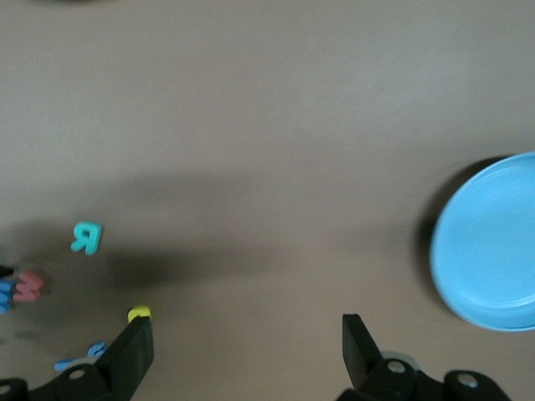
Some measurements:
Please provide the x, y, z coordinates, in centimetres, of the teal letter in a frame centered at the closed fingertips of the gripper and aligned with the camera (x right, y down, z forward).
(-19.1, -2.8, 19.2)

